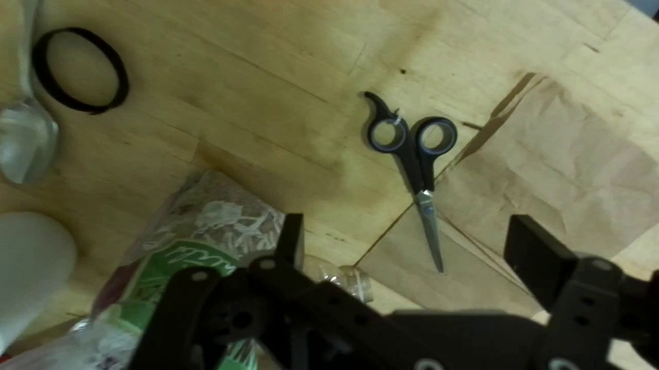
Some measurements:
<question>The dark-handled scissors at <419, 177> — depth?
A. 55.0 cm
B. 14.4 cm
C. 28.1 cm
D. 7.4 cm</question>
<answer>C.</answer>
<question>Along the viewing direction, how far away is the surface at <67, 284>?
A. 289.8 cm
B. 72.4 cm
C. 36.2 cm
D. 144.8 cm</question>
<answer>C.</answer>
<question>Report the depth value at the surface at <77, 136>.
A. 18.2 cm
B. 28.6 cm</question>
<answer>B.</answer>
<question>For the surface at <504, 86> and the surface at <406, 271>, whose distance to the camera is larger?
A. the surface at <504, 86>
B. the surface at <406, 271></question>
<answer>B.</answer>
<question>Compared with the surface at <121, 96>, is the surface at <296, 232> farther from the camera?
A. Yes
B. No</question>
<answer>B.</answer>
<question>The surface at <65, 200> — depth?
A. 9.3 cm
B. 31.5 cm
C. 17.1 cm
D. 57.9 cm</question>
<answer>B.</answer>
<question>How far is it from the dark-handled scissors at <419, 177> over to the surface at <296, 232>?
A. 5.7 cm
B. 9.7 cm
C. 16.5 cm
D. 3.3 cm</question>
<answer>C.</answer>
